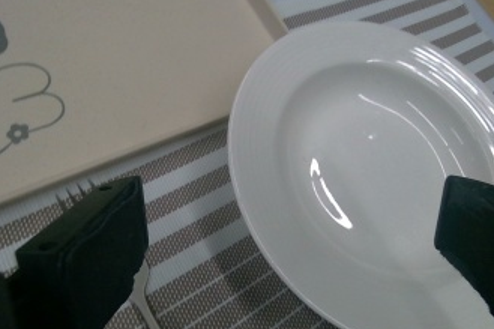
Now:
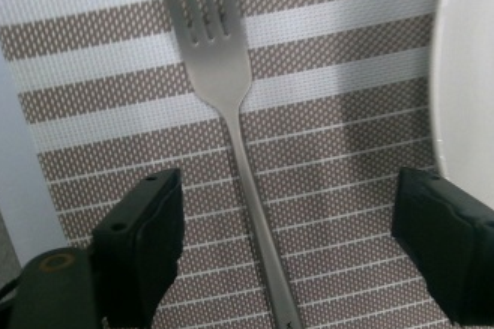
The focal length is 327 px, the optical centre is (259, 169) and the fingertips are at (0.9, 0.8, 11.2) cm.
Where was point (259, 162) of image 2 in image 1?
[170, 327]
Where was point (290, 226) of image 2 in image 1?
out of view
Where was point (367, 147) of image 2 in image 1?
[241, 288]
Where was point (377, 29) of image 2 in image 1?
[216, 212]
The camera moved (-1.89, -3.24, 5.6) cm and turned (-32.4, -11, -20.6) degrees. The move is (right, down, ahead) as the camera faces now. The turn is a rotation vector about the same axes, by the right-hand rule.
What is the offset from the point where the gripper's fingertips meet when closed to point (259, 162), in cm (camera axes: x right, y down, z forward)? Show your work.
In image 1: (170, 327)
Lens distortion: small
Without the rotation = (170, 327) rotated by (32.4, 11, 20.6) degrees = (227, 107)
Shift in y = 107 − 162 = -55 px
Pixels from centre = 107 − 169 = -62 px
Depth = (focal length × move down − pixels from centre × move ahead) ÷ shift = (327 × (-3.24) − (-62) × 5.6) ÷ (-55) = (-1059.48 − (-347.2)) ÷ (-55) = -712.28 ÷ (-55) = 13.0 cm
Right of the camera = (x − centre x) × depth ÷ focal length = (259 − 259) × 13.0 ÷ 327 = 0.0 cm
Down from the camera = (y − centre y) × depth ÷ focal length = (162 − 169) × 13.0 ÷ 327 = -0.3 cm
Offset = (right, down, depth) − fingertips = (0.0, -0.3, 13.0) − (0.9, 0.8, 11.2) = (-0.9, -1.1, 1.8) cm
Would closing now pinch that exact spot? no
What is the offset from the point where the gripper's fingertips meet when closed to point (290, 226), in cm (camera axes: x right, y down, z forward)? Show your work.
In image 1: out of view, so can't triangulate
Depth by eye ≈ 14.0 cm
Right of the camera = (x − centre x) × depth ÷ focal length = (290 − 259) × 14.0 ÷ 327 = 1.3 cm
Down from the camera = (y − centre y) × depth ÷ focal length = (226 − 169) × 14.0 ÷ 327 = 2.4 cm
Offset = (right, down, depth) − fingertips = (1.3, 2.4, 14.0) − (0.9, 0.8, 11.2) = (0.4, 1.6, 2.8) cm
Would closing now pinch that exact spot? no
